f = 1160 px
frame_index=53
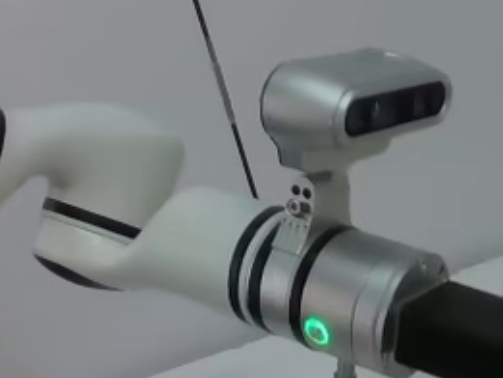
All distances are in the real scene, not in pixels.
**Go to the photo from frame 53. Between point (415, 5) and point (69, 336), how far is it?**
Approximately 36.3 centimetres.

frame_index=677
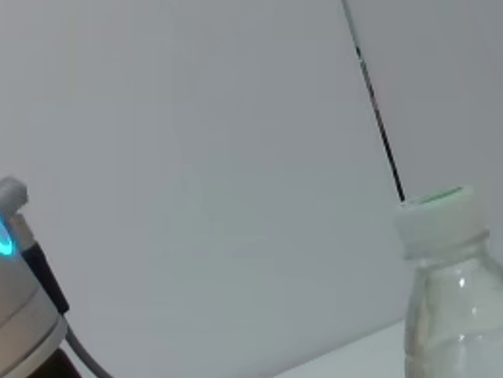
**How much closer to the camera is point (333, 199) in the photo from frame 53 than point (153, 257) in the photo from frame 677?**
42.5 centimetres.

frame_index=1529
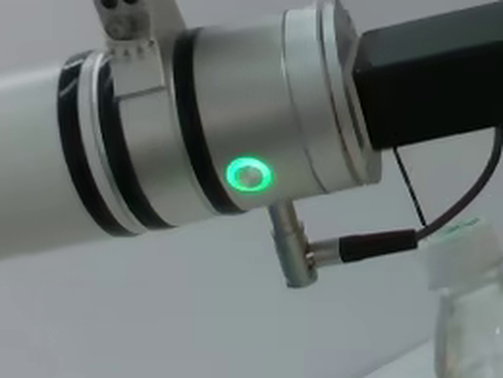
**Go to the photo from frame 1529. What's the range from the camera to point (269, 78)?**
Approximately 37.3 centimetres.

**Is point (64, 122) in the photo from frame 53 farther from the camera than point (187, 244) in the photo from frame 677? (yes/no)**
No.

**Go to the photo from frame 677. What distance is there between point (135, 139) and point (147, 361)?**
Approximately 17.4 centimetres.

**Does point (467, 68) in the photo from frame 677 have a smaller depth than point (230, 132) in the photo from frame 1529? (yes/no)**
No.

